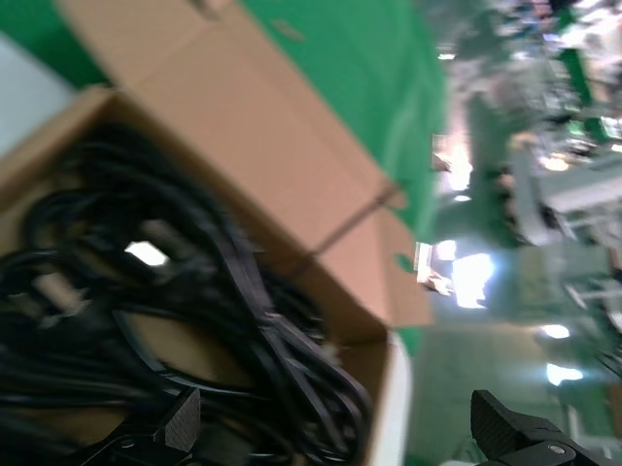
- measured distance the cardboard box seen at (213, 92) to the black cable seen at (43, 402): 8 inches
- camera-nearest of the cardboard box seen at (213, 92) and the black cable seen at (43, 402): the black cable
